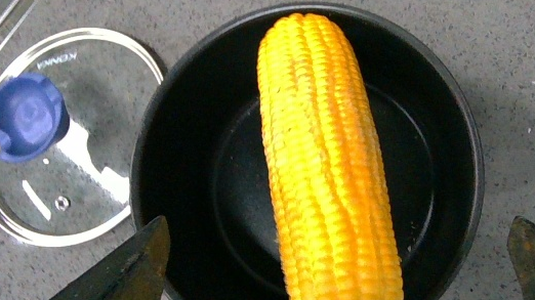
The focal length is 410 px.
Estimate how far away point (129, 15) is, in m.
0.33
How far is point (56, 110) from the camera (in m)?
0.26
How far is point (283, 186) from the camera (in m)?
0.16
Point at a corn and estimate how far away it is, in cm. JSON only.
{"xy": [340, 262], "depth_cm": 14.6}
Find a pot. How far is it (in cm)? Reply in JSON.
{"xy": [199, 168], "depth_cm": 26.9}
